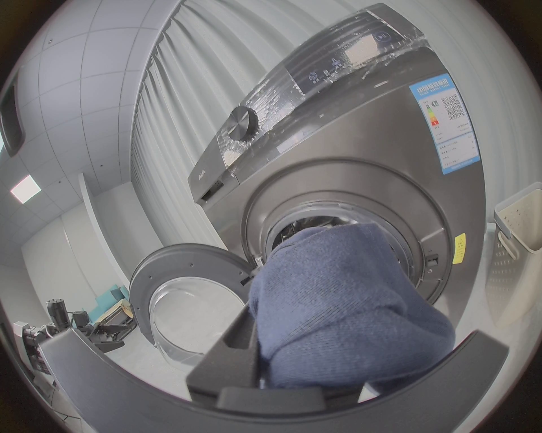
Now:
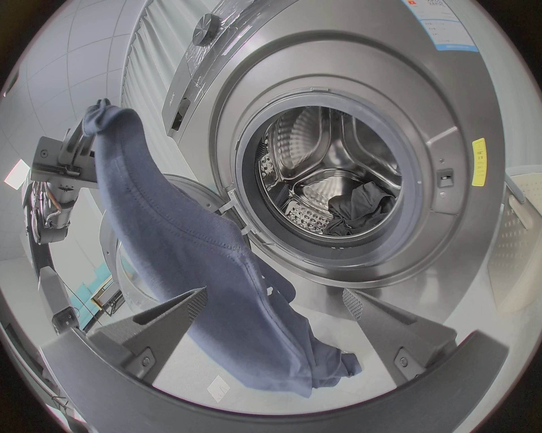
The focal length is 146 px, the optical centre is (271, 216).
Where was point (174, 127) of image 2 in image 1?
[203, 198]
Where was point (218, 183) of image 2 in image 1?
[247, 253]
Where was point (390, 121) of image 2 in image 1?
[394, 230]
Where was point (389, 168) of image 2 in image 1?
hidden
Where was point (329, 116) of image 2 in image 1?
hidden
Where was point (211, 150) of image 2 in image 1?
[242, 227]
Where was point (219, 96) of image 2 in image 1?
[254, 191]
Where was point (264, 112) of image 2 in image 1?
[297, 214]
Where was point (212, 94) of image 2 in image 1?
[247, 187]
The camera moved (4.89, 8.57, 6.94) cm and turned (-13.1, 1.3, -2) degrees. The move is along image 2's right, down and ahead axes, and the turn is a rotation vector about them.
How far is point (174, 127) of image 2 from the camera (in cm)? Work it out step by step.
Same point in image 1: (203, 198)
Lens distortion: too large to triangulate
Depth by eye ≈ 29.6 cm
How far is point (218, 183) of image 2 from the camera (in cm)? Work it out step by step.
Same point in image 1: (247, 253)
Lens distortion: small
Corrected for the turn = (247, 253) rotated by (13.1, -1.3, 2) degrees = (244, 218)
Disparity in y = 218 - 183 = 35 px
Pixels from centre = 218 - 216 = 2 px
Depth = (focal length * move down - pixels from centre * move ahead) / disparity = (146 * 8.57 - 2 * 6.94) / 35 = (1251.22 - 13.88) / 35 = 1237.34 / 35 = 35.4 cm
